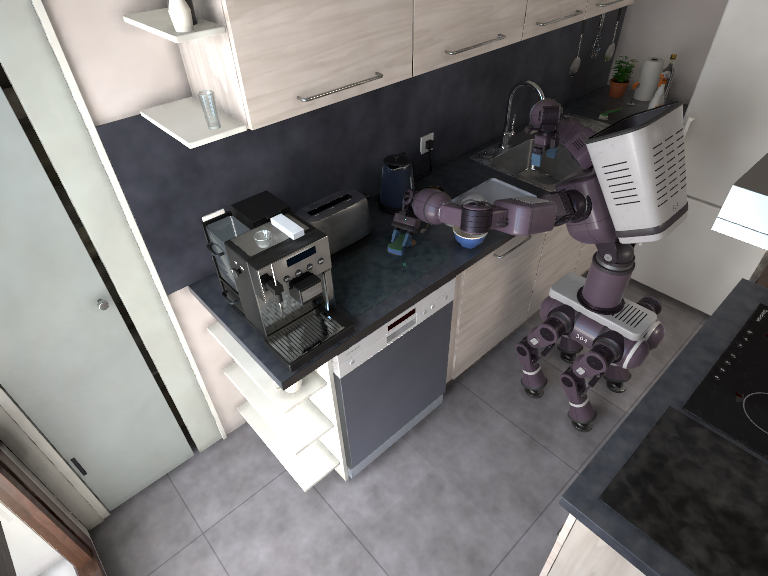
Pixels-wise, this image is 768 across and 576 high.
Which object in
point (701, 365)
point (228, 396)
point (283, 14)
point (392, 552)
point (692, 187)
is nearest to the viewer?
point (283, 14)

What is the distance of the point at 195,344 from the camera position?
194.9cm

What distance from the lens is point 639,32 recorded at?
9.872 feet

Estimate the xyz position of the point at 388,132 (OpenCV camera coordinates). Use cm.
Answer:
(2.0, -67.8, 210.9)

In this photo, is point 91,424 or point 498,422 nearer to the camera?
point 91,424

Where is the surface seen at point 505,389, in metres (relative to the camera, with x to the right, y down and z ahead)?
(0.628, 0.525, 2.502)

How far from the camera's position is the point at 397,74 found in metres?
1.54

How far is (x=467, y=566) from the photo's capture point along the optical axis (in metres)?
1.87

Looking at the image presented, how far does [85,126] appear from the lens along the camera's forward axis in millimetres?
1330

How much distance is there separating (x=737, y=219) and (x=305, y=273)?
1.06 metres

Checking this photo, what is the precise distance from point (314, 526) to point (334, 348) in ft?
3.07

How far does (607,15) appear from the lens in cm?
288.4

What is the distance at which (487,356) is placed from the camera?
2675mm

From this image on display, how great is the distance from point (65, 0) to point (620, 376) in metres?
2.57

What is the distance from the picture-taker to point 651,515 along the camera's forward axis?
1.10 metres

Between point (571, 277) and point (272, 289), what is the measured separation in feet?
4.91

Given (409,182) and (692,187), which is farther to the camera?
(692,187)

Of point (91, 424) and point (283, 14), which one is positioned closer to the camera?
point (283, 14)

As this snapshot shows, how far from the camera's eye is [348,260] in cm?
186.6

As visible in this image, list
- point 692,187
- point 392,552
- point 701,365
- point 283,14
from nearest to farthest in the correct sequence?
point 283,14, point 701,365, point 392,552, point 692,187

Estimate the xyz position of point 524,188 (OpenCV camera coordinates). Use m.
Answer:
(0.655, -0.464, 2.257)

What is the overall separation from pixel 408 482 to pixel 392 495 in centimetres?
9.2

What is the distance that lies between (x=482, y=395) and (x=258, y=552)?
1251 millimetres
